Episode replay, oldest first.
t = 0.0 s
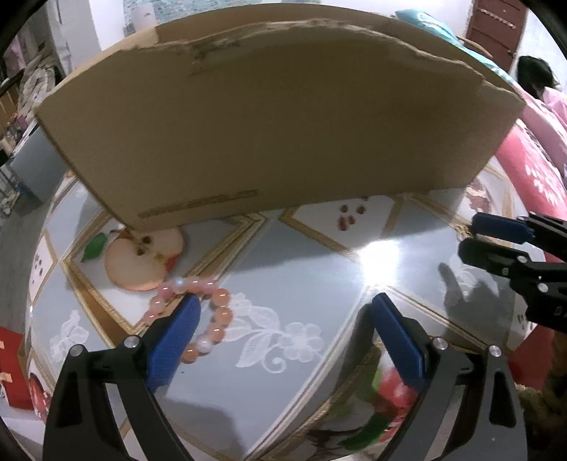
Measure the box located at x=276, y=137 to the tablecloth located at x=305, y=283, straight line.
approx 7.9 cm

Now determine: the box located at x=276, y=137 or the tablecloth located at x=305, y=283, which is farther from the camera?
The tablecloth sits farther back.

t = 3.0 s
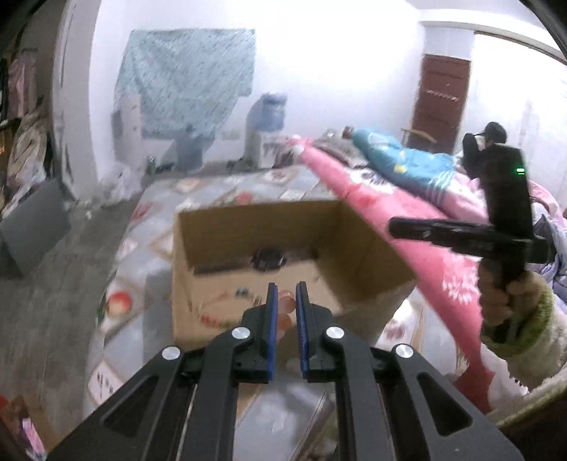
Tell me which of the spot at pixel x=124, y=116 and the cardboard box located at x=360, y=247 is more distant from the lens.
The spot at pixel x=124, y=116 sits farther back.

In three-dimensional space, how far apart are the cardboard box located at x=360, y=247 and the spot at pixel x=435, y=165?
It comes to 105.9 cm.

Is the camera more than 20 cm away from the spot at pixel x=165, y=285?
Yes

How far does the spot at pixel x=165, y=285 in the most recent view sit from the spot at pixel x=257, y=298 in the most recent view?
roughly 16.2 cm

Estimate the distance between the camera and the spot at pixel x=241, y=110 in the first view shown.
That's 7.5 cm.

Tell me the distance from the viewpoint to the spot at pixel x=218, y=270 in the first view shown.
It's about 12.7 cm away.

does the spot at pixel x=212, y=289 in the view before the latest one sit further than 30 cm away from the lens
No

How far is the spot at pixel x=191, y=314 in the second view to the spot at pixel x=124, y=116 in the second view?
Around 204.1 cm, point to point.

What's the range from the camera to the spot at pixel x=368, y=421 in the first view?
Approximately 8.3 cm.

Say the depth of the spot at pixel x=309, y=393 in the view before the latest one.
9.3 cm or so.

